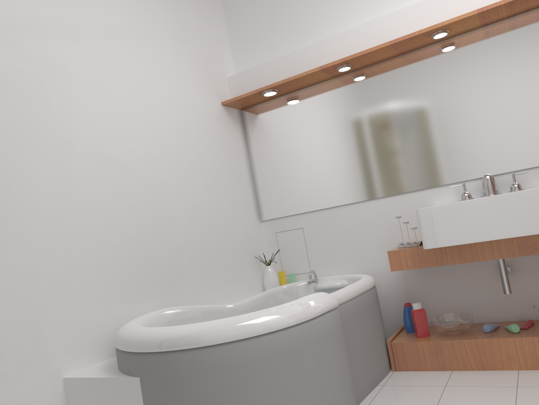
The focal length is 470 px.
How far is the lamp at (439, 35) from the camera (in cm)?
278.2
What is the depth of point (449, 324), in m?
2.717
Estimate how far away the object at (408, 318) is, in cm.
294.8
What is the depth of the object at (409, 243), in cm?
285.1
